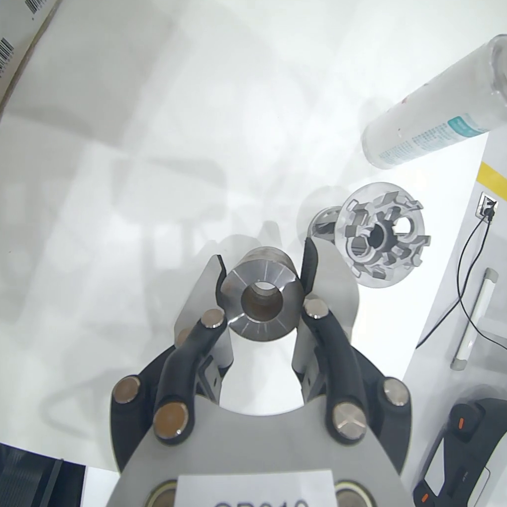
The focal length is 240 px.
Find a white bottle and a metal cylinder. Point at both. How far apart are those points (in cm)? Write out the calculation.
White bottle: pixel (428, 129), depth ≈ 12.6 cm
Metal cylinder: pixel (262, 308), depth ≈ 10.4 cm
Difference in the image plane ≈ 13.1 cm
Depth difference = 12.6 - 10.4 = 2.2 cm
Straight-line distance = √(difference in the image plane² + depth difference²) = √(13.1² + 2.2²) = 13.3 cm
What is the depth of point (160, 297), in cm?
15.9
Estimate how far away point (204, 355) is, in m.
0.078
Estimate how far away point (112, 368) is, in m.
0.156
